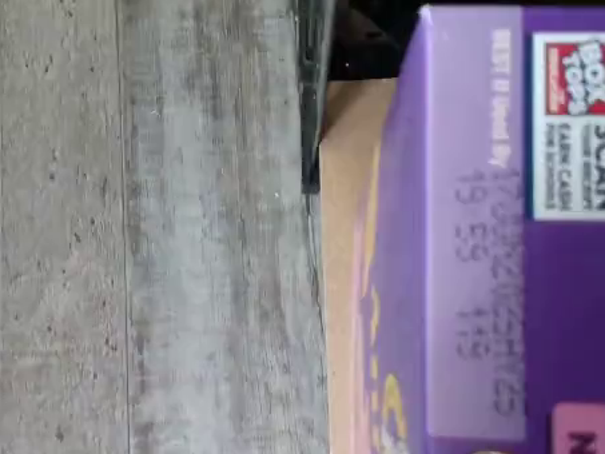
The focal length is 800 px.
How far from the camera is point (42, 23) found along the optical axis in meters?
0.390

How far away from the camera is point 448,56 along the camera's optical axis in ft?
0.355

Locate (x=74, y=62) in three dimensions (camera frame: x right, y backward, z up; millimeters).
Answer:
(-109, -388, 79)

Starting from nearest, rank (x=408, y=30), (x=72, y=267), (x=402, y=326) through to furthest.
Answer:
(x=402, y=326)
(x=408, y=30)
(x=72, y=267)

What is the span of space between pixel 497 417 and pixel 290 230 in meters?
0.282

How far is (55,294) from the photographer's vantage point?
1.224 feet

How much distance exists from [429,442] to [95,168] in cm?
30.6

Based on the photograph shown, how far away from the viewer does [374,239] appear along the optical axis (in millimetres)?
172

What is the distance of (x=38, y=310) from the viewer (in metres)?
0.372

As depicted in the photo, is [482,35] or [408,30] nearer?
[482,35]

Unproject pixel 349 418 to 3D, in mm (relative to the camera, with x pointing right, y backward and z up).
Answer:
(17, -292, -70)

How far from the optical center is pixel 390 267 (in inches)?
5.52

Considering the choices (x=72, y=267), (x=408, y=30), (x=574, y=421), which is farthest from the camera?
(x=72, y=267)

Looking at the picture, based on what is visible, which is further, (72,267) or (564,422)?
(72,267)

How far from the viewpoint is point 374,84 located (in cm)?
31.3

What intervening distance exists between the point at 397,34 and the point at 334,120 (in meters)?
0.053

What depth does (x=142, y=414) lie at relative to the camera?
0.367 m

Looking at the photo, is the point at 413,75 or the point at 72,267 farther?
the point at 72,267

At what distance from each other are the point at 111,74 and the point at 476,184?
0.312 metres

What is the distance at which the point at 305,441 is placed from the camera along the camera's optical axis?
1.208 ft

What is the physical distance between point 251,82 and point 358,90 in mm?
91

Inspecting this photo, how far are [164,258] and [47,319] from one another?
0.198ft

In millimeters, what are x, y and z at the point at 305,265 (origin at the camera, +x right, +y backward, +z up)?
(1, -379, -18)
